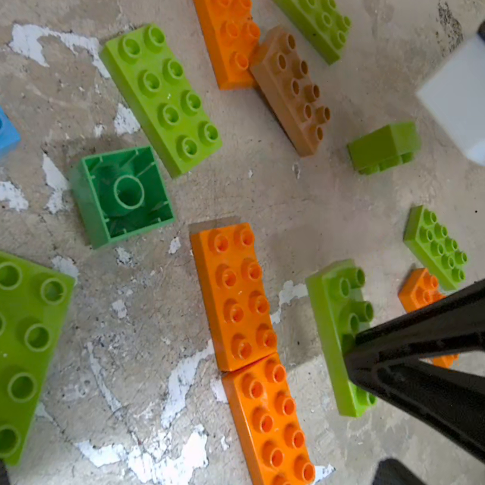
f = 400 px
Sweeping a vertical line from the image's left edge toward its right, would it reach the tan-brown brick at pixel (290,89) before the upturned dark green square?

no

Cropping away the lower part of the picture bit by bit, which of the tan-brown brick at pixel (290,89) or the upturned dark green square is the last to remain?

the tan-brown brick

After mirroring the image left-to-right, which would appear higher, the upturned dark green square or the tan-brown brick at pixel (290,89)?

the tan-brown brick

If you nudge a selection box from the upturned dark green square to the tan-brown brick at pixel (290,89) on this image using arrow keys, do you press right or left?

right

